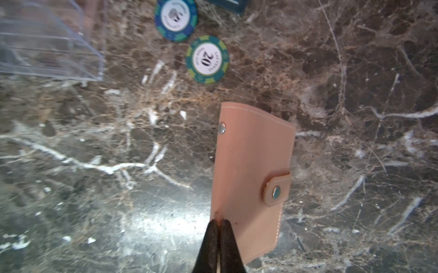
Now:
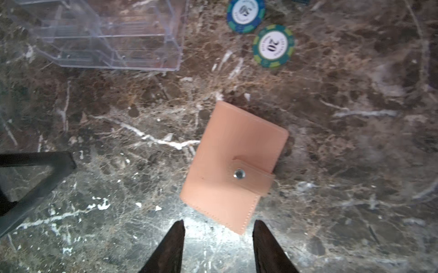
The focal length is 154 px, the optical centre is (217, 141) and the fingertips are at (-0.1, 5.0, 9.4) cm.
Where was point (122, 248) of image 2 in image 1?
out of view
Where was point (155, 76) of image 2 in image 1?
[73, 86]
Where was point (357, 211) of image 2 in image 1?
[288, 225]
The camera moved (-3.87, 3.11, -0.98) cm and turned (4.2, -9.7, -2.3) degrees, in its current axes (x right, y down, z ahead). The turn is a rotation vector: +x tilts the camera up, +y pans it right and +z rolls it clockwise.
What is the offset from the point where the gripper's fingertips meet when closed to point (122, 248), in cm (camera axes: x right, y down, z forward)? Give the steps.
Same point in image 1: out of view, so can't triangulate
Estimated depth ≈ 19.9 cm
Right of the camera ≈ -12.3 cm
Down from the camera ≈ 12.9 cm
Offset = (right, down, depth) − fingertips = (-12.3, 12.9, 19.9) − (-0.1, 5.0, 9.4) = (-12.2, 7.9, 10.5) cm
Is that point where the fingertips would close? no
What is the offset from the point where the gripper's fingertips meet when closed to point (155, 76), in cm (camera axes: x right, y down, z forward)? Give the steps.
Same point in image 1: (73, 86)
Lens distortion: small
Without the rotation = (73, 86) rotated by (-4.2, 9.7, 2.3) degrees = (120, 100)
Parallax in x = 120 − 155 = -35 px
Pixels from centre = 120 − 217 = -97 px
Depth = (focal length × move right − pixels from centre × move ahead) / parallax = (154 × (-3.87) − (-97) × (-0.98)) / (-35) = (-595.98 − 95.06) / (-35) = -691.04 / (-35) = 19.7 cm
Right of the camera ≈ -7.9 cm
Down from the camera ≈ -7.8 cm
Offset = (right, down, depth) − fingertips = (-7.9, -7.8, 19.7) − (-0.1, 5.0, 9.4) = (-7.8, -12.8, 10.3) cm
Is that point where the fingertips would close? no
